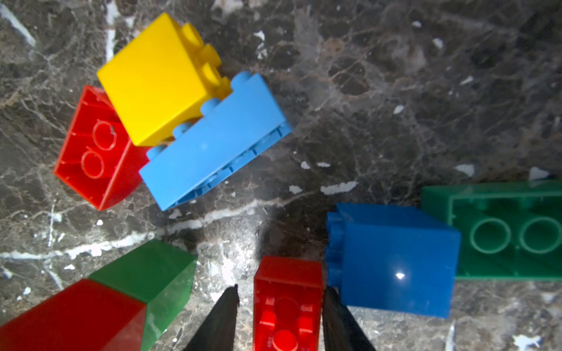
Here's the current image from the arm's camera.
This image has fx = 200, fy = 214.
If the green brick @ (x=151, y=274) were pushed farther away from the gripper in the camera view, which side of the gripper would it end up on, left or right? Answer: left
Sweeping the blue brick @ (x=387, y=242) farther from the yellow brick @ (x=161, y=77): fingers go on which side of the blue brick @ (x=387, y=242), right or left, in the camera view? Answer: left
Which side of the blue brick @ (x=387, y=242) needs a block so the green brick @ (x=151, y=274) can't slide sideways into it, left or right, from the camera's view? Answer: left
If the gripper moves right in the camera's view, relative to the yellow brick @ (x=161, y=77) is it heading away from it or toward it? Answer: away from it
